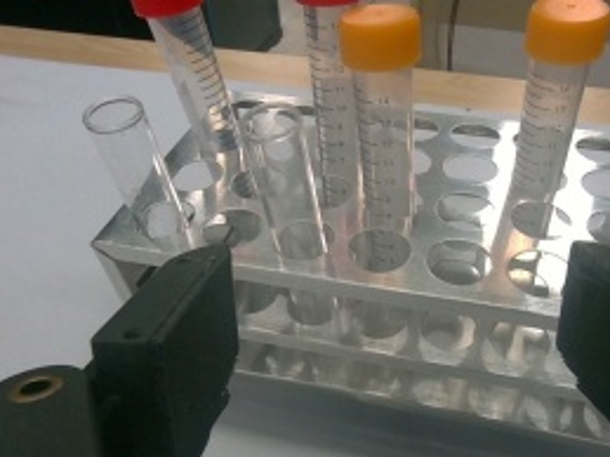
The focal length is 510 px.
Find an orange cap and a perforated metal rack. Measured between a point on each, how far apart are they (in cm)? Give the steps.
Orange cap: at (378, 27), depth ≈ 12.4 cm
Perforated metal rack: at (422, 335), depth ≈ 15.9 cm
Difference across the image ≈ 8.0 cm
Depth difference = 15.9 − 12.4 = 3.5 cm
Distance = √(difference across the image² + depth difference²) = √(8.0² + 3.5²) = 8.7 cm
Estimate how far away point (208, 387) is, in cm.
8.5
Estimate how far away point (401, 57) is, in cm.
12.7
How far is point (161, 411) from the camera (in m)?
0.071
